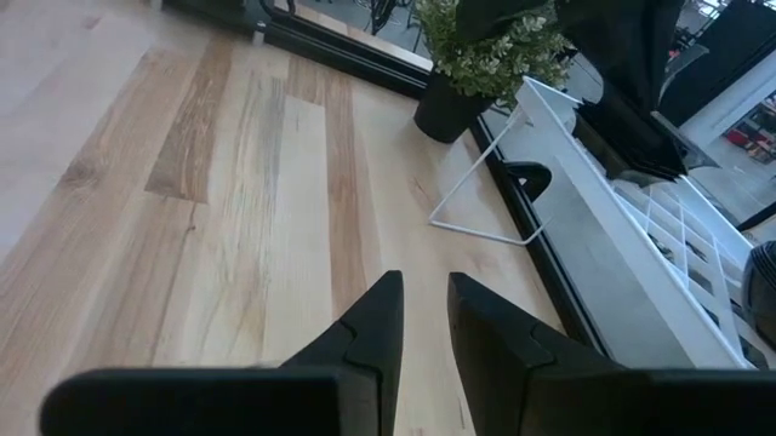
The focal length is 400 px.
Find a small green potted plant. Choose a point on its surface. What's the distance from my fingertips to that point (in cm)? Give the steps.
Where the fingertips would meet: at (422, 286), depth ≈ 10.9 cm
Small green potted plant: at (480, 67), depth ≈ 37.6 cm
Ahead = object depth − fingertip depth = 37.6 − 10.9 = 26.7 cm
Right of the fingertips ≈ 8.2 cm
Down from the fingertips ≈ -16.4 cm
Total distance = √(ahead² + right² + down²) = √(26.7² + 8.2² + (-16.4)²) = 32.4 cm
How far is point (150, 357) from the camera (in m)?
0.192
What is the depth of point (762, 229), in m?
2.767
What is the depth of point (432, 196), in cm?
40.3
